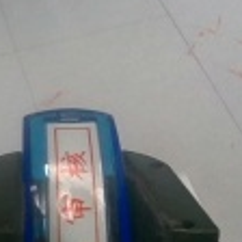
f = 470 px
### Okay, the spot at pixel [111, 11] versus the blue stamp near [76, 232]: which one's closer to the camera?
the blue stamp near [76, 232]

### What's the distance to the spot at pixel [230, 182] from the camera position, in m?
0.226 metres

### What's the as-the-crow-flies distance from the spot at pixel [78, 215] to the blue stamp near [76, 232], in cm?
0.3 centimetres

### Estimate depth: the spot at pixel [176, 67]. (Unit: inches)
10.5 inches

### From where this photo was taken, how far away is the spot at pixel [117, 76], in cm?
26.0 centimetres

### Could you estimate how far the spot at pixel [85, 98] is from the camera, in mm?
250 millimetres

